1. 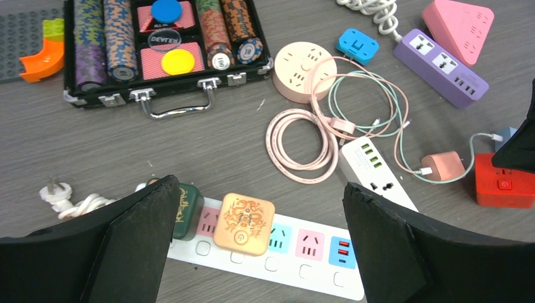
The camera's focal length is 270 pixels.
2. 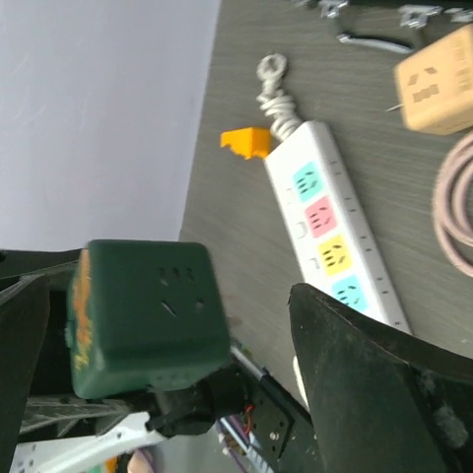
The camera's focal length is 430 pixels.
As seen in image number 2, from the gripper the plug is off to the right.
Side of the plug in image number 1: right.
